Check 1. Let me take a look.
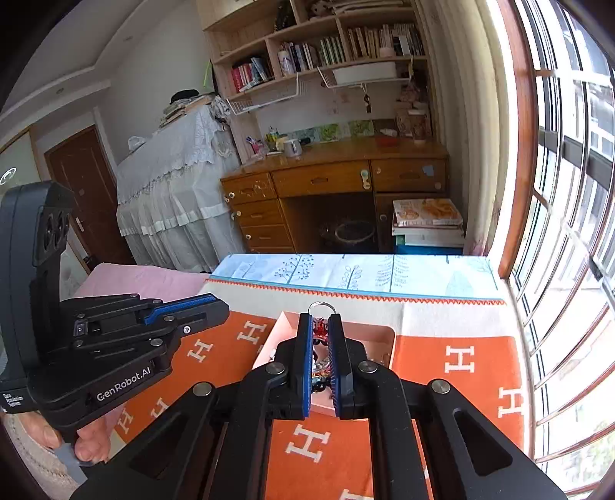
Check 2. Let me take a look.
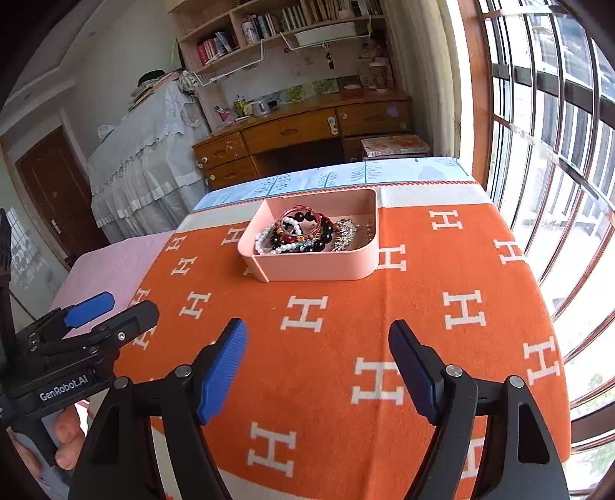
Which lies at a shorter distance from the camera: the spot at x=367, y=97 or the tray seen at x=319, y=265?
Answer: Should be the tray seen at x=319, y=265.
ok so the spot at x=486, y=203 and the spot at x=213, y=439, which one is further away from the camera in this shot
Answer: The spot at x=486, y=203 is farther.
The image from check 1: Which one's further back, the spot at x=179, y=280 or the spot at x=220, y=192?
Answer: The spot at x=220, y=192, by depth.
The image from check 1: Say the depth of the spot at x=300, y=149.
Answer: Looks like 114.9 cm.
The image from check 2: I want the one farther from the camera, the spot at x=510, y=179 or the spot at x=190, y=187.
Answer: The spot at x=190, y=187.
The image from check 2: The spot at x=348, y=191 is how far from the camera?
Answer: It's about 32.2 cm away.
